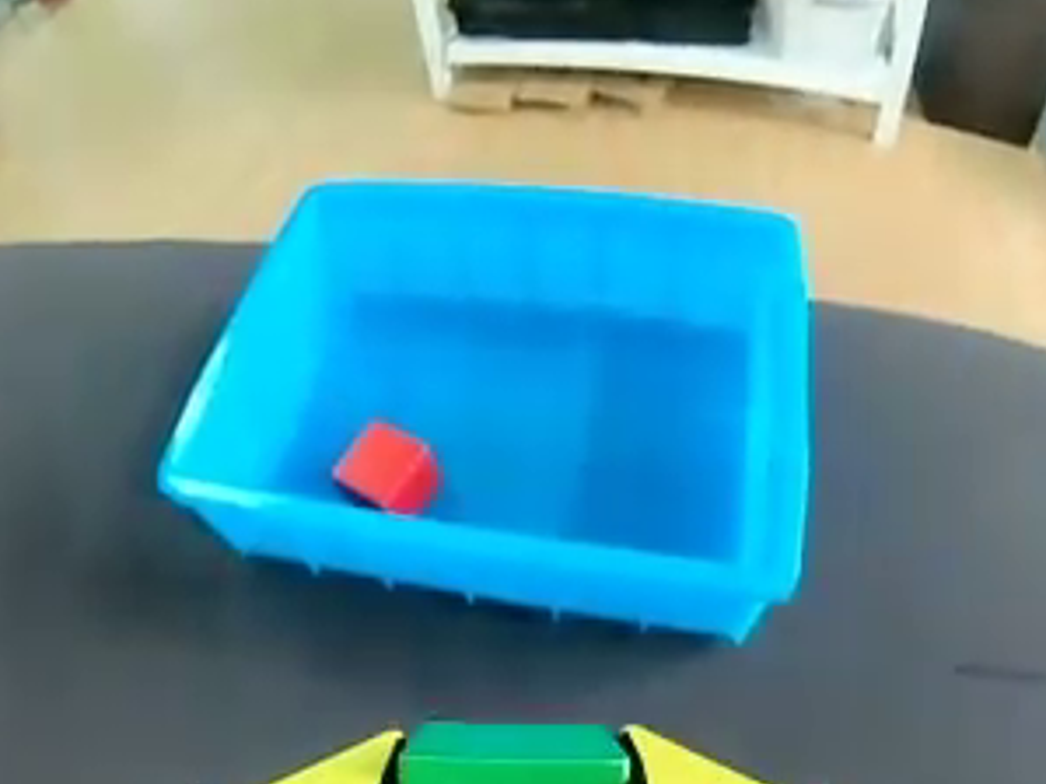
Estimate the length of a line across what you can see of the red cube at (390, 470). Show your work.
Actual size ~ 3.8 cm
Edge pixels: (351, 446), (431, 496)
Apparent size = sqrt((431 - 351)**2 + (496 - 446)**2) = 94 px
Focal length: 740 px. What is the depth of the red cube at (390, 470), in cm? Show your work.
Depth = focal length * actual size / apparent size = 740 * 3.8 / 94 = 29.9 cm
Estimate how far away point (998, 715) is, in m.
0.25
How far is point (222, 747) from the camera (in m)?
0.27
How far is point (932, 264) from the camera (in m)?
1.29
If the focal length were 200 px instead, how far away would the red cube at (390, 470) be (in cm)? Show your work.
Depth = focal length * actual size / apparent size = 200 * 3.8 / 94 = 8.1 cm
